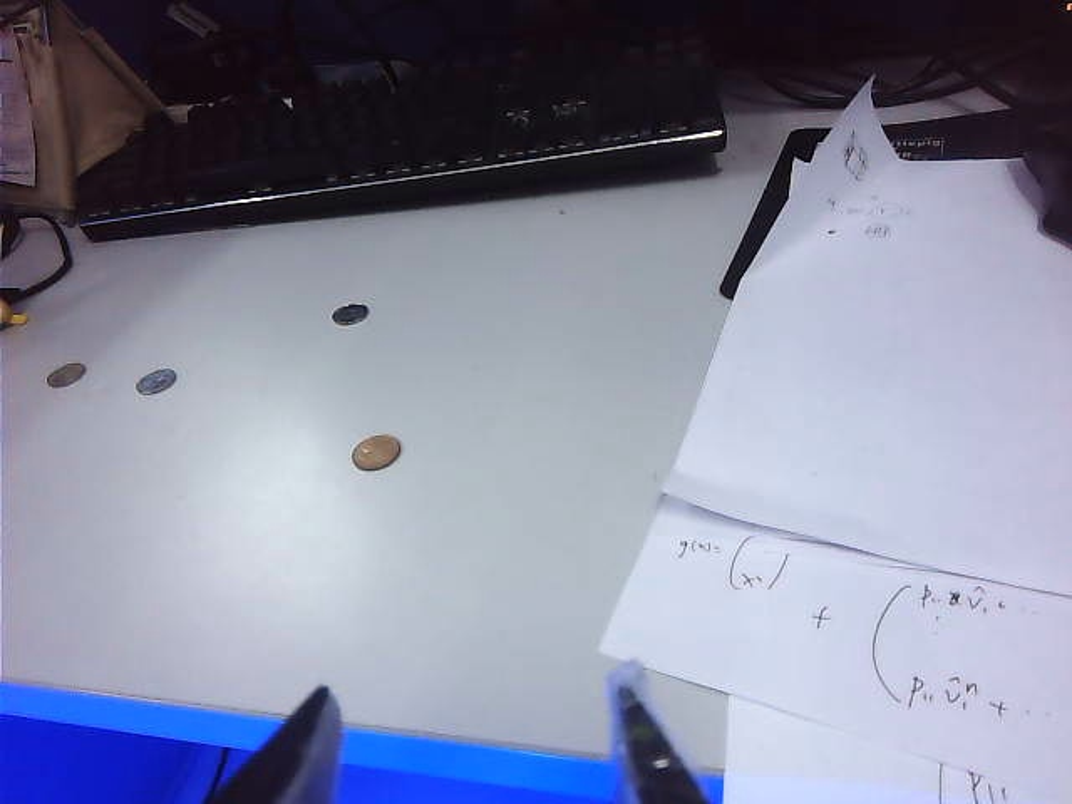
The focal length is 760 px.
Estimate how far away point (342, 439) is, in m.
0.327
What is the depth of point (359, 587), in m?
0.265
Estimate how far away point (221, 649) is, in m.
0.253
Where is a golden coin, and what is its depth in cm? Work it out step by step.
Location: (376, 451)
Edge pixels: (350, 453), (401, 453)
Span in the image = 401 − 350 = 51 px
Real span ≈ 2.2 cm
Distance = focal length × real span ÷ span in the image = 760 × 2.2 ÷ 51 = 32.8 cm
